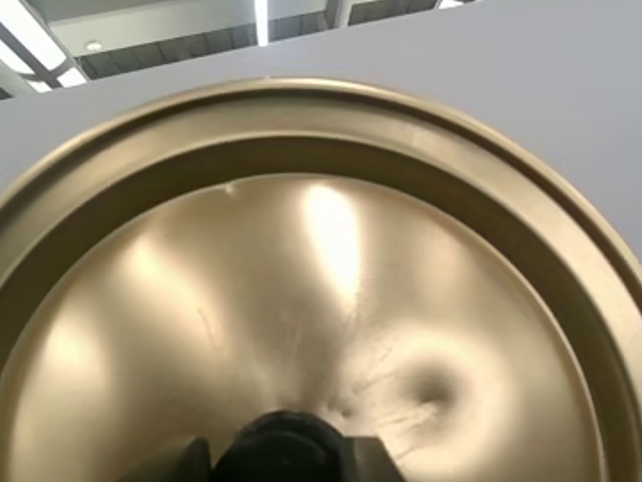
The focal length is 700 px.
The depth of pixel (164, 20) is 3478 millimeters.
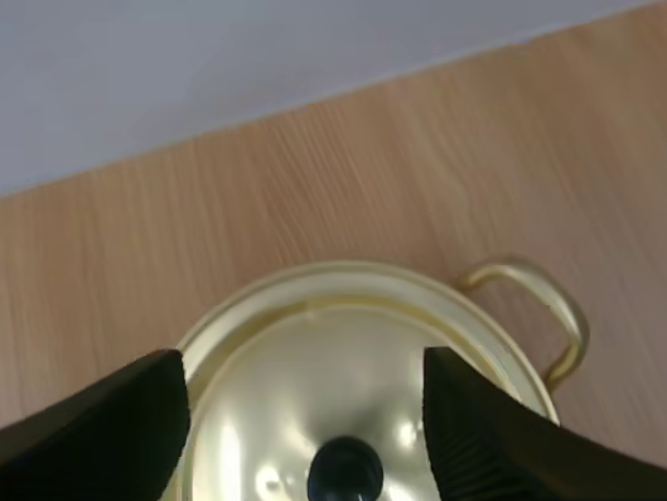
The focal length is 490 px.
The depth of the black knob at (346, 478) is 161 millimeters.
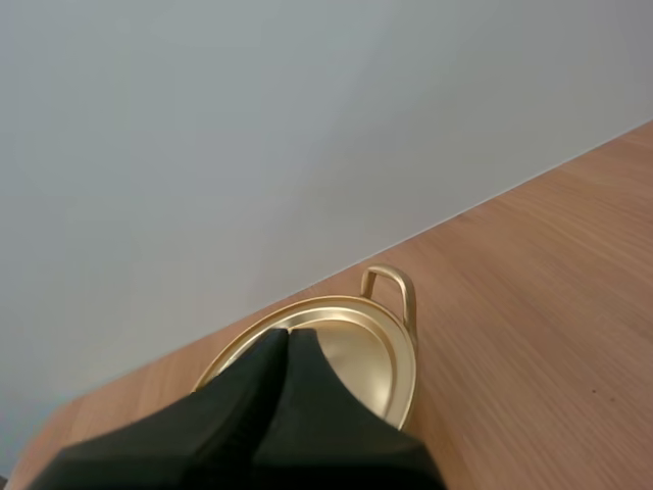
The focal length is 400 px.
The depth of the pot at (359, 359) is 266 millimeters.
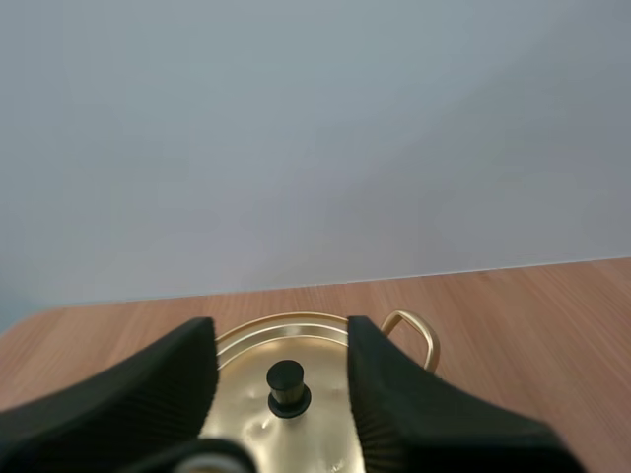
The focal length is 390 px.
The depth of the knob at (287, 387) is 222 millimeters.
